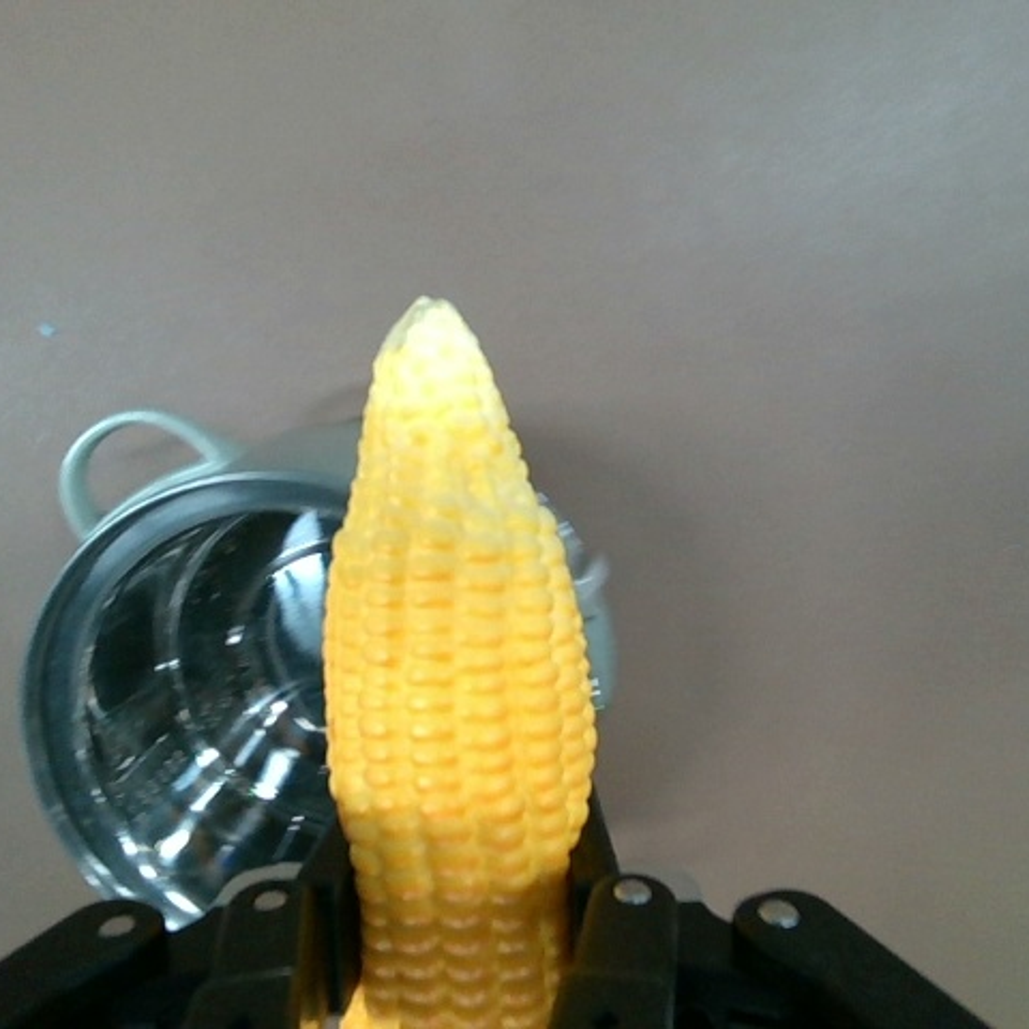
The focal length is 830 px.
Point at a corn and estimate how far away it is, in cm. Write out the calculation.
Location: (459, 708)
Endpoints: (325, 673), (586, 656)
Span in pixels = √((586 - 325)² + (673 - 656)²) = 262 px
Actual span ≈ 4.1 cm
Depth = focal length × actual span / span in pixels = 830 × 4.1 / 262 = 13.0 cm
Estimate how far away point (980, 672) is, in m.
0.446
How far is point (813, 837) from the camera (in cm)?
47.8
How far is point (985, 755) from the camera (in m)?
0.457
